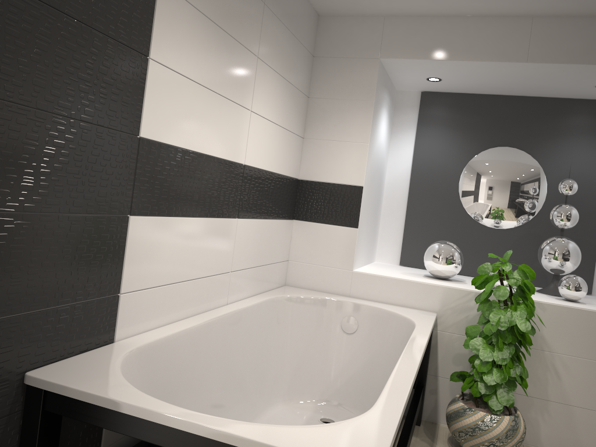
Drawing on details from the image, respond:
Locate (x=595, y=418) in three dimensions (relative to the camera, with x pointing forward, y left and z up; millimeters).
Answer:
(2913, -1681, -1198)

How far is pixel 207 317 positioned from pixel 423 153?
2.40 meters

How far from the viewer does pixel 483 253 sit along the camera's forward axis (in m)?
3.90

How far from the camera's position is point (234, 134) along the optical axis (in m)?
2.52

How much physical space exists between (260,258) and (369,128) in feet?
3.67

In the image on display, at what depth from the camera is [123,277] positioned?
1.83 metres

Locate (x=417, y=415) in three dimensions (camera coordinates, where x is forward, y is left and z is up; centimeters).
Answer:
(275, -63, -111)

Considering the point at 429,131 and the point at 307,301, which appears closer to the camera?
the point at 307,301

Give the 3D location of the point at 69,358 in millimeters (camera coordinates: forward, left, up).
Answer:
(1604, 710, -472)

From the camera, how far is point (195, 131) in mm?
2172

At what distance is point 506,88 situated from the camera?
12.1 ft

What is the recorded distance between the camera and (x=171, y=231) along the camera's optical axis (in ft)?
6.84

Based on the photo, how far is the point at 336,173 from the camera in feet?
11.3

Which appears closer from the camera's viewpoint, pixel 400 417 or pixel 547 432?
pixel 400 417

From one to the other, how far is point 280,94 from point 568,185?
1994 mm

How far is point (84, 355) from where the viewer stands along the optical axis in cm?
164

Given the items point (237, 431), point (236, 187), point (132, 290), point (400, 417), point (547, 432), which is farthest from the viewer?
point (547, 432)

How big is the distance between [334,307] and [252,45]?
1643mm

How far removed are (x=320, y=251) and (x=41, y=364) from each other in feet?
7.05

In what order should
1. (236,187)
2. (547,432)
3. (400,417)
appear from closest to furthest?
(400,417)
(236,187)
(547,432)

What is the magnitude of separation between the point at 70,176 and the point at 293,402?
2125 millimetres

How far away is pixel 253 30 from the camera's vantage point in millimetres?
2577

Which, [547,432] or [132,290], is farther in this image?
[547,432]
